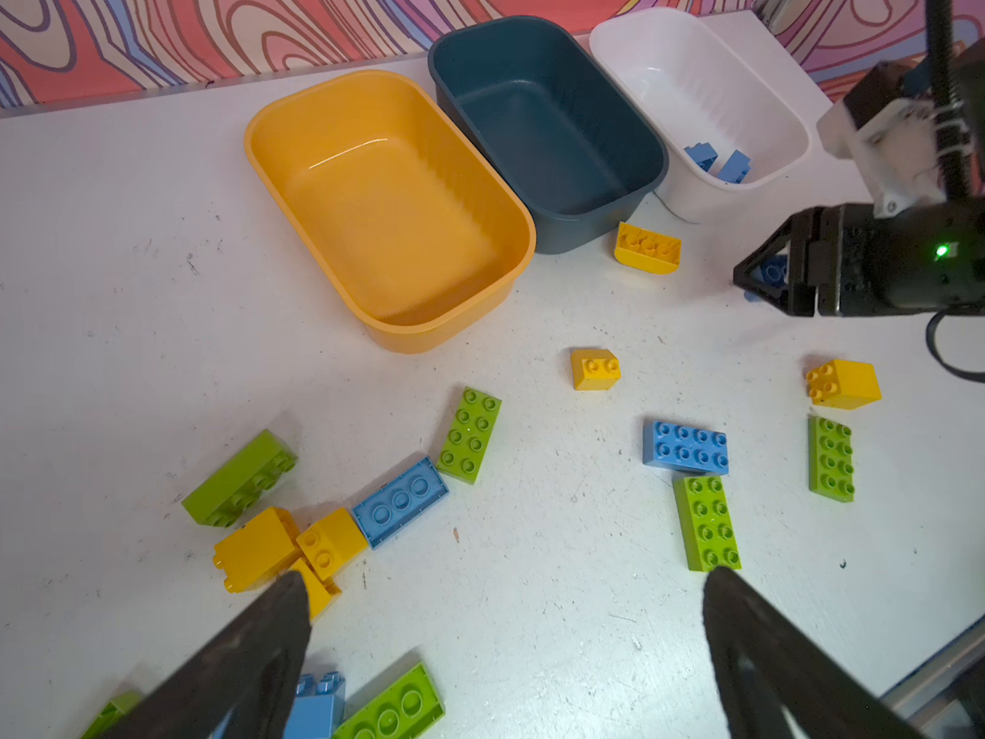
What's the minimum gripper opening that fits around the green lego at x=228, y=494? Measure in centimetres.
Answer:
3.3
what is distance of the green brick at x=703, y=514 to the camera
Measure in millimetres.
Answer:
316
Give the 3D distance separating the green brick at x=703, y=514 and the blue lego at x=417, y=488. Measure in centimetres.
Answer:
21.9
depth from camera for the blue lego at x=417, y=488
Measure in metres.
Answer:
0.310
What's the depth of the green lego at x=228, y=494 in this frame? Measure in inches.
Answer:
10.7
